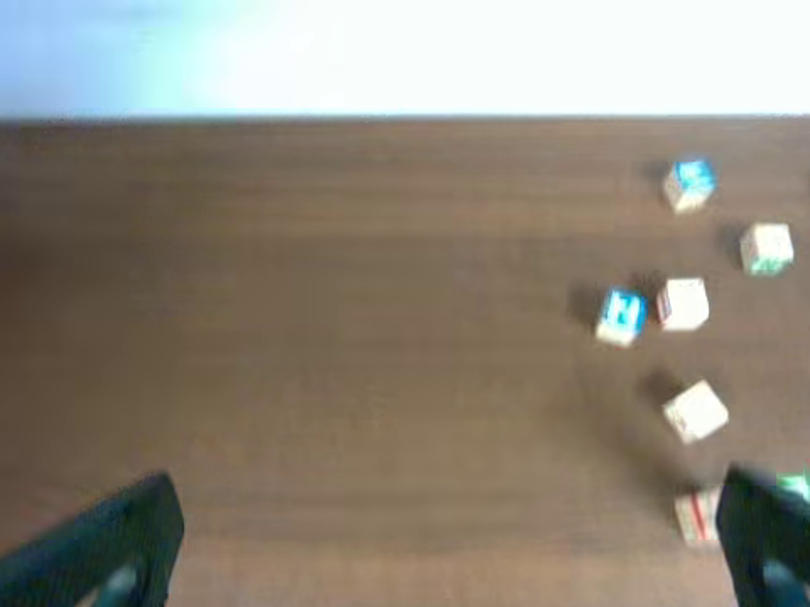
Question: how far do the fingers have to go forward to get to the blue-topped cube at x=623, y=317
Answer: 12.9 in

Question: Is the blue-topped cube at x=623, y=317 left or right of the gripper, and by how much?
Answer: Right by 5.5 in

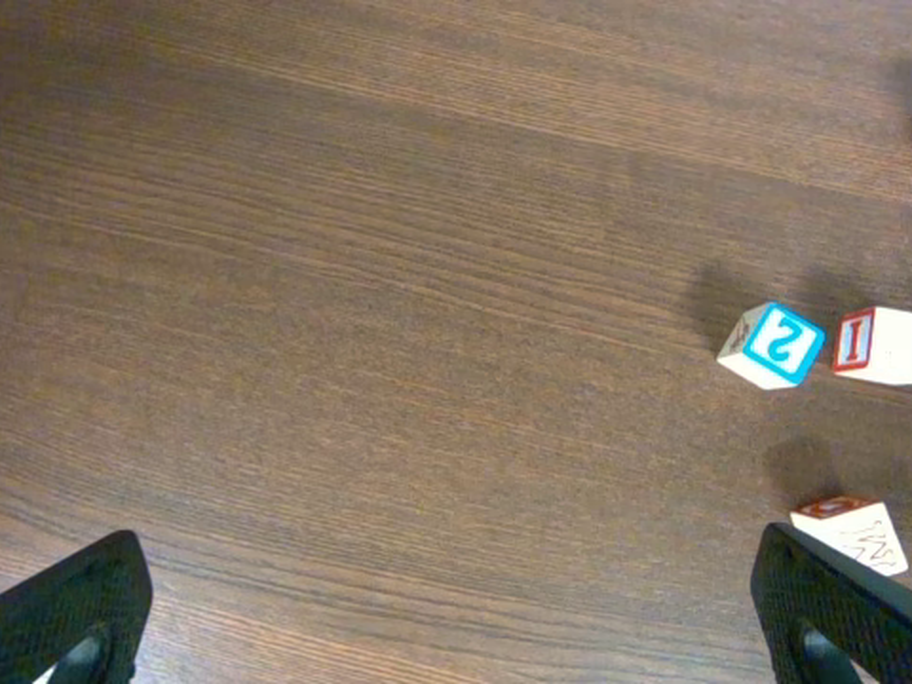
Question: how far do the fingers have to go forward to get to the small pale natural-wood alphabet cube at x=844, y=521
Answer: 5.5 in

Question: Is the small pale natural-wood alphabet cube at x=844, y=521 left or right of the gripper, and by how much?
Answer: Right by 6.8 in

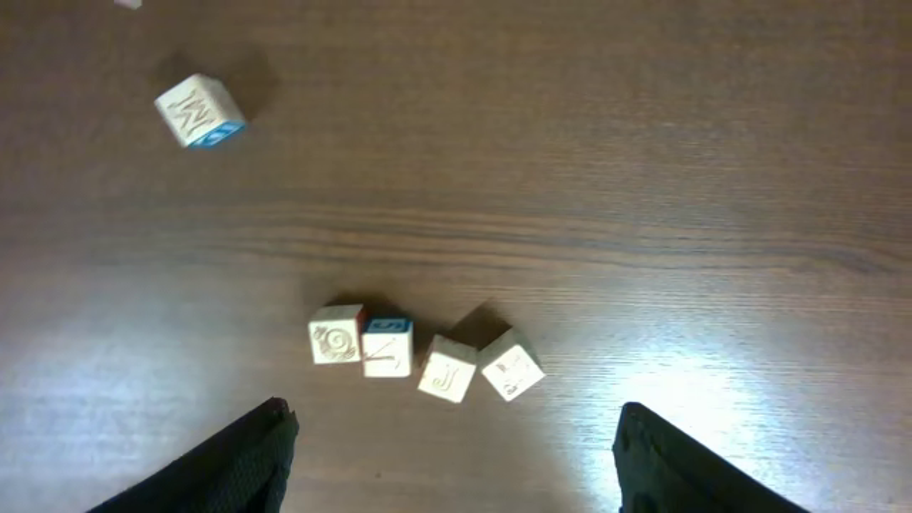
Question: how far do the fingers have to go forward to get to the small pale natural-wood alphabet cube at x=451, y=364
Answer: 6.7 in

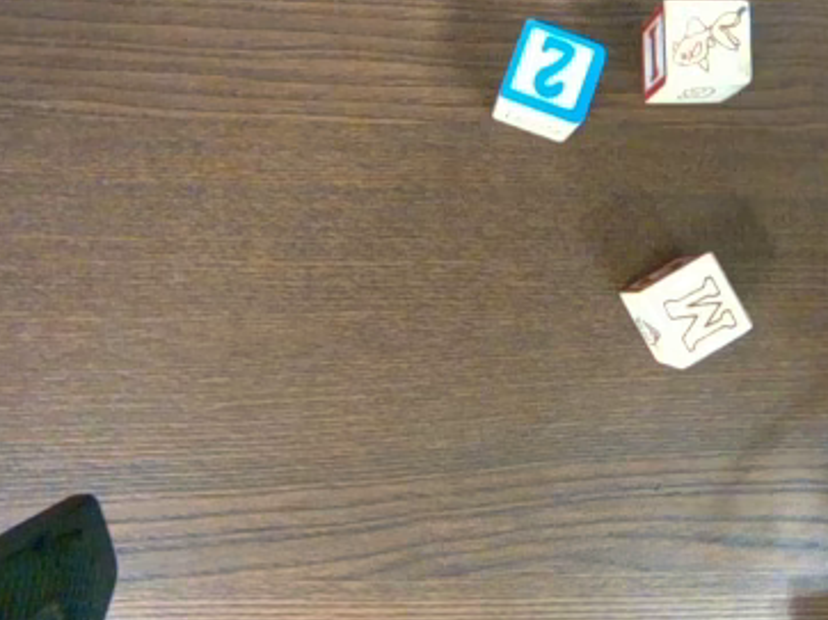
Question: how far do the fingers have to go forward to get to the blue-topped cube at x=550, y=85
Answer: 7.2 in

